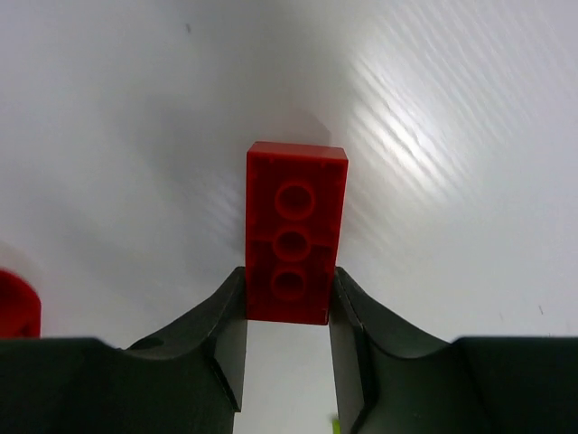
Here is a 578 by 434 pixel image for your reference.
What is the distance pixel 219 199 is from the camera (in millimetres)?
146

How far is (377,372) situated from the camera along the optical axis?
63 millimetres

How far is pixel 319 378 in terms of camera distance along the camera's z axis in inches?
7.54

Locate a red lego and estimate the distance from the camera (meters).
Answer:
(293, 231), 0.122 meters

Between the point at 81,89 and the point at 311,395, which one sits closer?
the point at 81,89

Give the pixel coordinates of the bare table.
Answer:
(433, 108)

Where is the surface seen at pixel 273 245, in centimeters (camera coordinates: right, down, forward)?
(-0.8, 0.8, 12.4)

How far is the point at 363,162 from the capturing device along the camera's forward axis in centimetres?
13.8

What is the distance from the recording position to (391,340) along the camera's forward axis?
0.072m

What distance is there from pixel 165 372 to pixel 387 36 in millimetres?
119

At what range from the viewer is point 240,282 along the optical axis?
0.122 metres

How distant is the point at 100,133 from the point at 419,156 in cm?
12.2

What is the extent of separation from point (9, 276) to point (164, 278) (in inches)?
2.84

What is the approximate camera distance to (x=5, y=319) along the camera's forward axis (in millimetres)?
154

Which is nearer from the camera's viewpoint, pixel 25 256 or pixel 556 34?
pixel 556 34

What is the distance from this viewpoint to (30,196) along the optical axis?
146mm

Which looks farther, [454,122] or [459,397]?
[454,122]

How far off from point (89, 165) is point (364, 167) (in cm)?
10.9

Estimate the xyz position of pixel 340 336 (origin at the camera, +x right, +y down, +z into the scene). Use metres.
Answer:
(0.014, 0.035, 0.108)
